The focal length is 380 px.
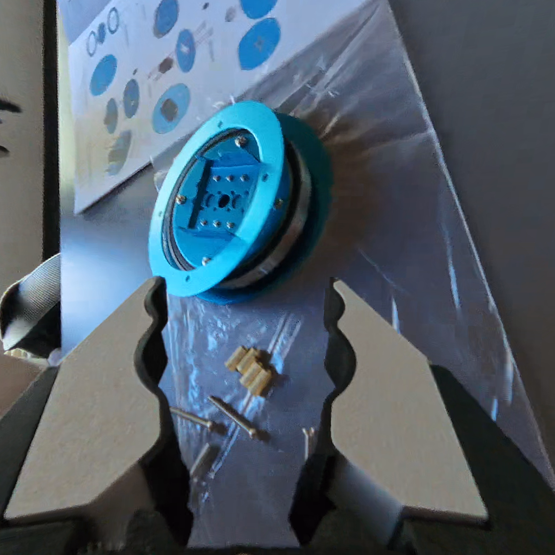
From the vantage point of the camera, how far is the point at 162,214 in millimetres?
260

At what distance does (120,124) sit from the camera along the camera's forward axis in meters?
0.331

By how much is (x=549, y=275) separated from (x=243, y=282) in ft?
0.440

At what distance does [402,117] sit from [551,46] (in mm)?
60

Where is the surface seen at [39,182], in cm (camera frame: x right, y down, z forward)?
(-121.9, -46.4, 188.3)

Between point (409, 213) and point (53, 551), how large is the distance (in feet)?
0.590

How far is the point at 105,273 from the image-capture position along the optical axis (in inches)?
11.47

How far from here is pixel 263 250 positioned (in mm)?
200

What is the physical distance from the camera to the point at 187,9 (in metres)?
0.321

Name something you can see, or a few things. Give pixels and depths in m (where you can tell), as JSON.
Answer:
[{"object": "round blue assembly", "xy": [224, 201], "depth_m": 0.224}, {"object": "clear plastic bag", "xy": [409, 210]}]

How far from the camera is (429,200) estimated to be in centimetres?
18.4

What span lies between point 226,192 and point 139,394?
159 mm

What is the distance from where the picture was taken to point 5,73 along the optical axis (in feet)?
6.458

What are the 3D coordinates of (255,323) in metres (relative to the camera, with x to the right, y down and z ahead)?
(-0.014, 0.028, 0.211)

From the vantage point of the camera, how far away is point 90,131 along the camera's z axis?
1.160 ft
